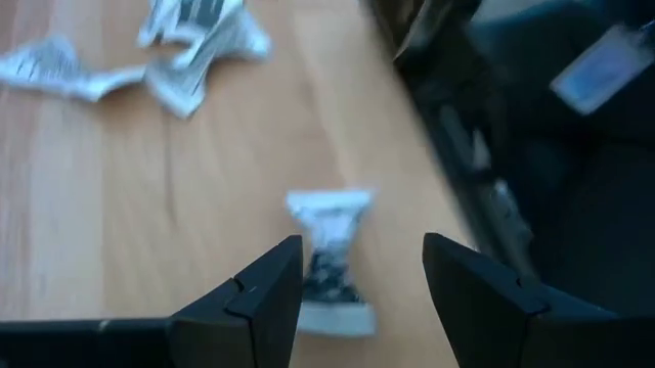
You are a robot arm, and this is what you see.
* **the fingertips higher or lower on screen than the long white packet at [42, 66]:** lower
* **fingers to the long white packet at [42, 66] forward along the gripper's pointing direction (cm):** 5
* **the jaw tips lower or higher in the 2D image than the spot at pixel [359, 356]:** higher
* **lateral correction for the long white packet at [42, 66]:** left
